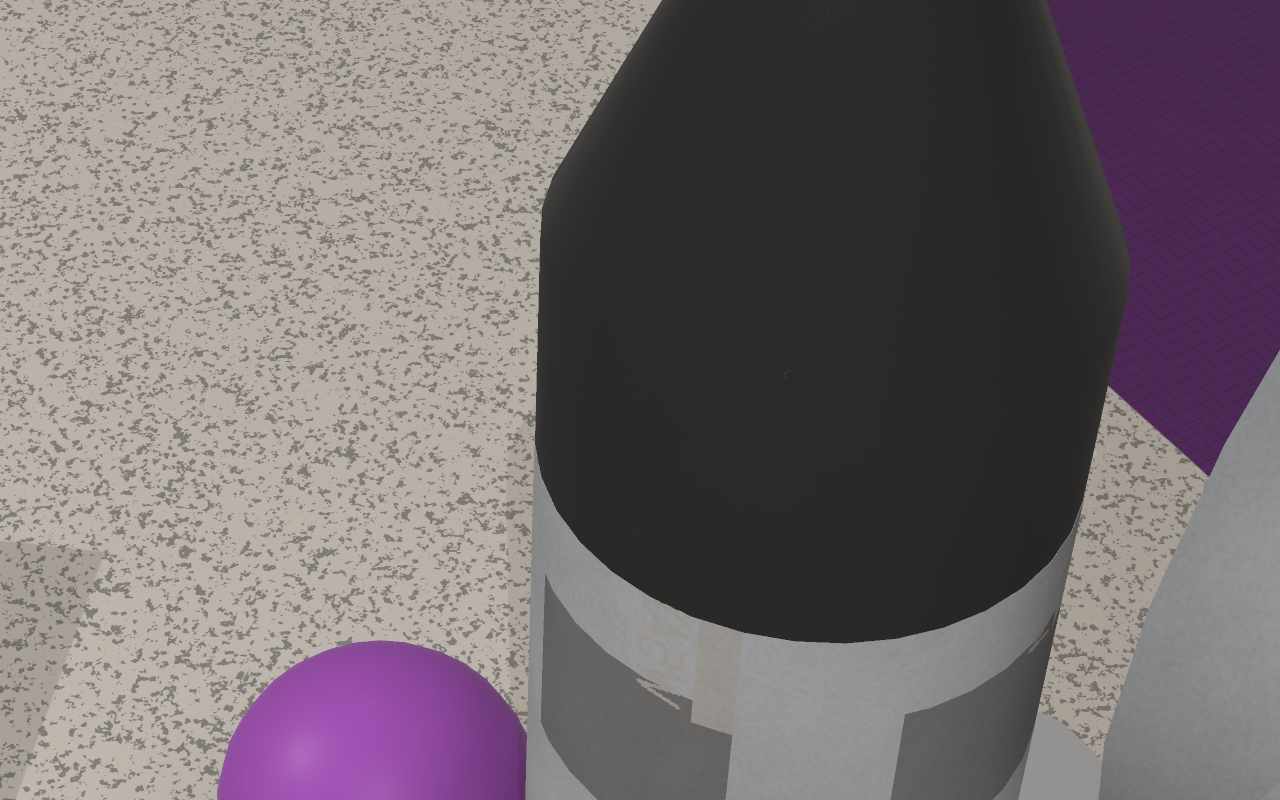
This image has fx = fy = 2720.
Q: Which is closer to the camera if you compare the spot at pixel (628, 38) and the spot at pixel (670, 583)?
A: the spot at pixel (670, 583)
Q: The spot at pixel (1150, 382) and the spot at pixel (741, 3): distance?
A: 63.8 inches
Q: What distance is the spot at pixel (1181, 729) from the camera at?
A: 14.0 inches
Q: Estimate the true distance between the spot at pixel (918, 639) and the spot at pixel (670, 583).
A: 1.3 inches
Q: Range to the spot at pixel (954, 219)?
A: 12.4 inches
